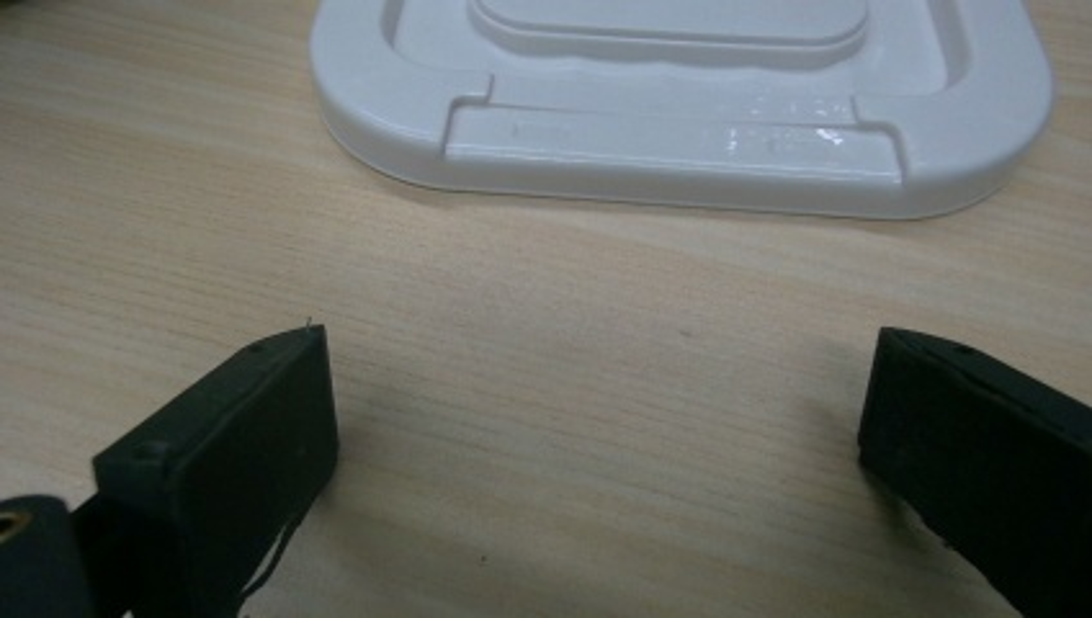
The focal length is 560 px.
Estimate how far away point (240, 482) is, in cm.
6.0
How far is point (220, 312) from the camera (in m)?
0.110
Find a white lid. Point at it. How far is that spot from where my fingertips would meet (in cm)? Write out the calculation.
Where the fingertips would meet: pixel (588, 351), depth ≈ 11.2 cm
White lid: pixel (670, 127), depth ≈ 11.7 cm
Ahead = object depth - fingertip depth = 11.7 - 11.2 = 0.5 cm
Right of the fingertips ≈ 1.8 cm
Down from the fingertips ≈ -4.7 cm
Total distance = √(ahead² + right² + down²) = √(0.5² + 1.8² + (-4.7)²) = 5.1 cm
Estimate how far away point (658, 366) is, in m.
0.105
